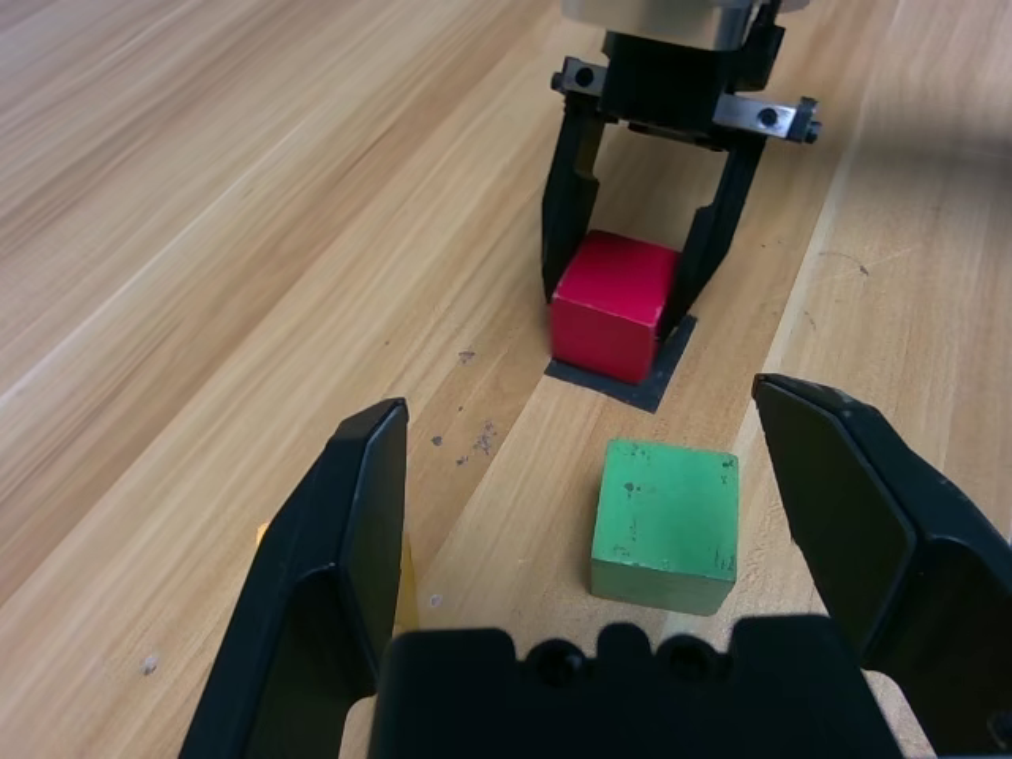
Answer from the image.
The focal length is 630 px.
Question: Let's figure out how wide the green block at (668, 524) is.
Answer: about 4.1 cm

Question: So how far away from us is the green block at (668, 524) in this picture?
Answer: about 18.3 cm

